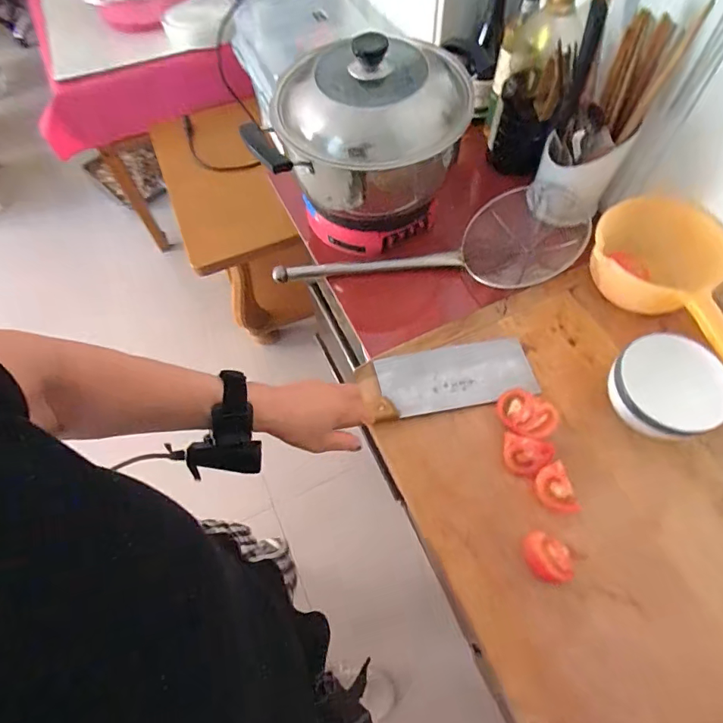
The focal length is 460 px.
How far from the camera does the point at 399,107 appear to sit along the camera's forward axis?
638 mm

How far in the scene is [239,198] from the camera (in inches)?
47.61

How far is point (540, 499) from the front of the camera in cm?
56.0

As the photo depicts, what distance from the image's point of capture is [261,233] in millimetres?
1194

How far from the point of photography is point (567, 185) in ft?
2.471

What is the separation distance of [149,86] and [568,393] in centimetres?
128.6

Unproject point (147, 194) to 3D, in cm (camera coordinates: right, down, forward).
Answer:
(-84.8, -66.2, 180.3)

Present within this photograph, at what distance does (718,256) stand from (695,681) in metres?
0.496

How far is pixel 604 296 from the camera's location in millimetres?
681

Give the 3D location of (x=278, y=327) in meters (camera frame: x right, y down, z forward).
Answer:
(-0.277, -0.113, 1.521)

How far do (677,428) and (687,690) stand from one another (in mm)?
273

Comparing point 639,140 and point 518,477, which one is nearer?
point 518,477

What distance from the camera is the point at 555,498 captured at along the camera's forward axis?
550mm

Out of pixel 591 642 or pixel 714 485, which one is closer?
pixel 591 642

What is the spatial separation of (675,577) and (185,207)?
130.5cm

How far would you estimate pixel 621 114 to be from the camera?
0.733 meters

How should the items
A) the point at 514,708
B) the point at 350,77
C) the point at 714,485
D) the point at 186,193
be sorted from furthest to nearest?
the point at 186,193, the point at 350,77, the point at 714,485, the point at 514,708

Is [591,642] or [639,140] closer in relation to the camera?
[591,642]

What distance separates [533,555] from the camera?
1.672ft

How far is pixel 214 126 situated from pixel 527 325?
3.313 ft

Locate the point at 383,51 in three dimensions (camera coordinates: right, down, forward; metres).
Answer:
(0.031, -0.436, 0.641)

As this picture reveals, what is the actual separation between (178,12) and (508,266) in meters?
1.188

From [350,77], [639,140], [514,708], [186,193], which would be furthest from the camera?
[186,193]
